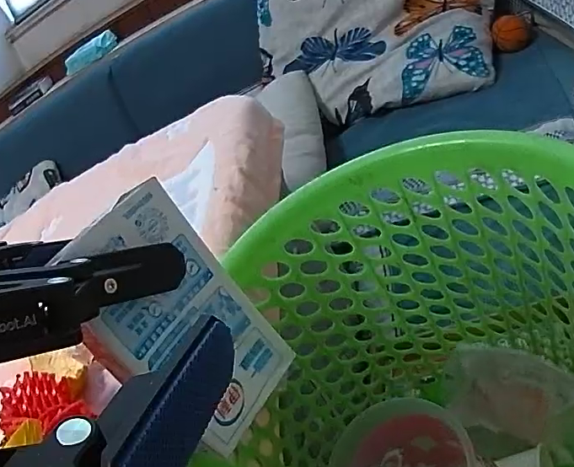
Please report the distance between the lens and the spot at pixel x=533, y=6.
Looks like 99.0 cm.

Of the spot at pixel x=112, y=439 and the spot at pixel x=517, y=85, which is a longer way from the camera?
The spot at pixel x=517, y=85 is further away.

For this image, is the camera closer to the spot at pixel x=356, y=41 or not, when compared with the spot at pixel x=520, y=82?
No.

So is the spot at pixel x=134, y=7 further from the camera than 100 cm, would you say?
Yes.

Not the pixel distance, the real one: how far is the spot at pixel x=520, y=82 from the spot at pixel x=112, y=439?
Approximately 103.9 cm.

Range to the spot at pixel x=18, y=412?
Approximately 27.4 cm.

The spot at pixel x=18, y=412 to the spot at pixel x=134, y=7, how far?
It's about 157.3 cm.

